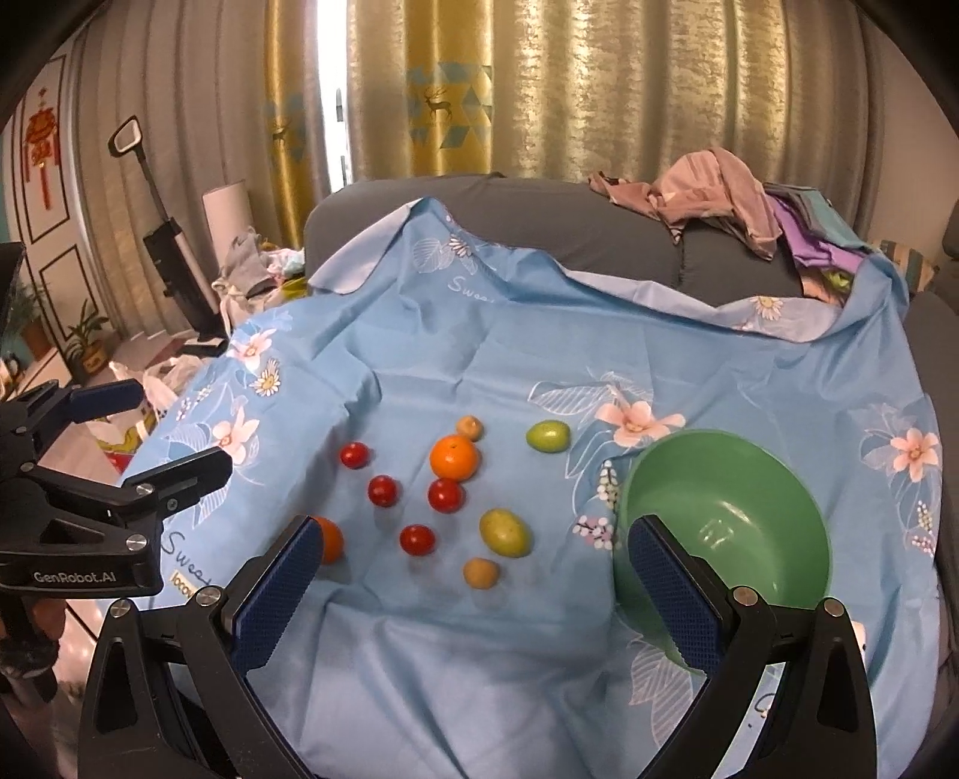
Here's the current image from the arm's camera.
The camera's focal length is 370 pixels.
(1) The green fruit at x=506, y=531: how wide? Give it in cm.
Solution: 4.9 cm.
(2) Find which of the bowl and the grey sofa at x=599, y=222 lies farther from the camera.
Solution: The grey sofa.
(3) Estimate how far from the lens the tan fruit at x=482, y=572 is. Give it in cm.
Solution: 26.3 cm.
